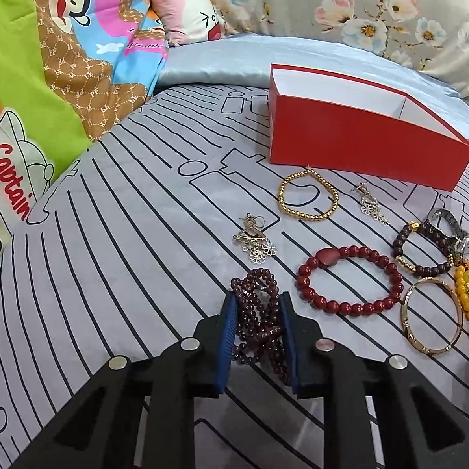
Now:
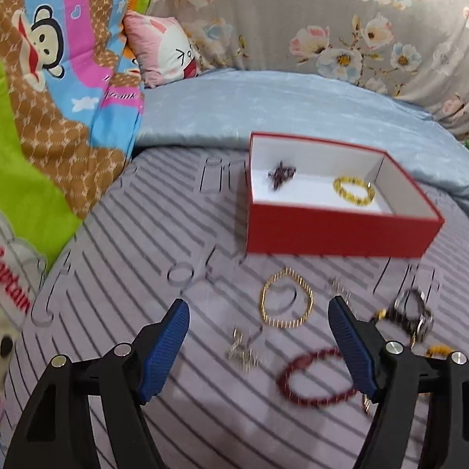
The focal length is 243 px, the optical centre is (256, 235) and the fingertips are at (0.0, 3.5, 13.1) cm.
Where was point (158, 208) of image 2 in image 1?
[176, 122]
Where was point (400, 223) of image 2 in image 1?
[427, 137]
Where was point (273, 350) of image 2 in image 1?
[291, 241]
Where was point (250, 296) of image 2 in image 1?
[267, 189]
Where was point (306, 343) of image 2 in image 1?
[330, 239]
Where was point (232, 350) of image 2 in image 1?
[242, 235]
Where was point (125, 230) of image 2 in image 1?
[139, 138]
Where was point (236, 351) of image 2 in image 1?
[247, 236]
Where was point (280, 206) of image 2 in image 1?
[307, 100]
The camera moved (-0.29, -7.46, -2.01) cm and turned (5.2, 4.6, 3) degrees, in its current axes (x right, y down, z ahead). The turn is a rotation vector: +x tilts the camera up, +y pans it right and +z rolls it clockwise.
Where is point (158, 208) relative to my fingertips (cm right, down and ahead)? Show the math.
Match in image 1: (176, 122)
Lens distortion: too large to triangulate
Depth by eye ≈ 28.8 cm
Right of the camera ≈ -12.5 cm
Down from the camera ≈ -3.5 cm
Offset = (right, down, depth) - fingertips = (-12.5, -3.5, 28.8) - (0.0, 3.5, 13.1) = (-12.5, -7.0, 15.7) cm
Would the fingertips close on that exact spot? no
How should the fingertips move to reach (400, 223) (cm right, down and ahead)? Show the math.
Match in image 1: (427, 137)
Lens distortion: too large to triangulate
Depth by eye ≈ 21.8 cm
Right of the camera ≈ 14.7 cm
Down from the camera ≈ -1.2 cm
Offset = (right, down, depth) - fingertips = (14.7, -1.2, 21.8) - (0.0, 3.5, 13.1) = (14.7, -4.7, 8.7) cm
Would the fingertips close on that exact spot? no
